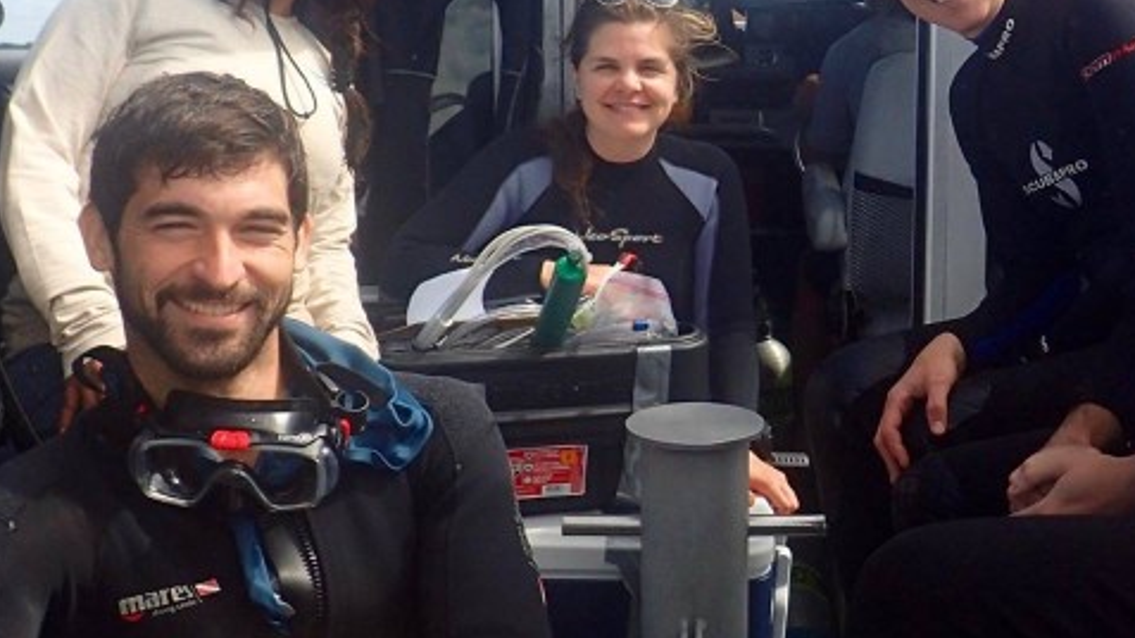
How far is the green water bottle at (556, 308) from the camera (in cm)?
277.9
